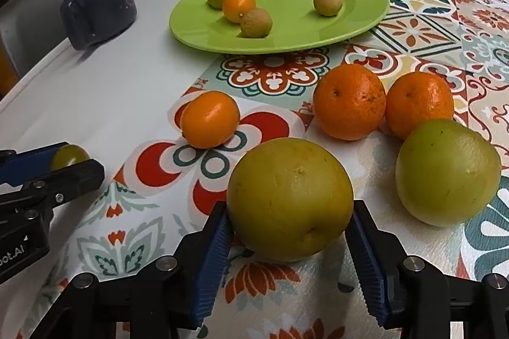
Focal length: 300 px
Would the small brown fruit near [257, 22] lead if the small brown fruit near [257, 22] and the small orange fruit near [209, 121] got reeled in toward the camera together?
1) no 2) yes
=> 1
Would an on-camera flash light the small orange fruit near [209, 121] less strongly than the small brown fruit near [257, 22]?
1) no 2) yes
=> 1
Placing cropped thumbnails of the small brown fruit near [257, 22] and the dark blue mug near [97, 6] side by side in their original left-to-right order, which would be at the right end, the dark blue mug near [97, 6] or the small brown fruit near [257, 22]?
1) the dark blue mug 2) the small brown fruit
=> 2
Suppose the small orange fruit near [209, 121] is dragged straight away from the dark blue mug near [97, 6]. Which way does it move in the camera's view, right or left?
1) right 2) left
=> 1
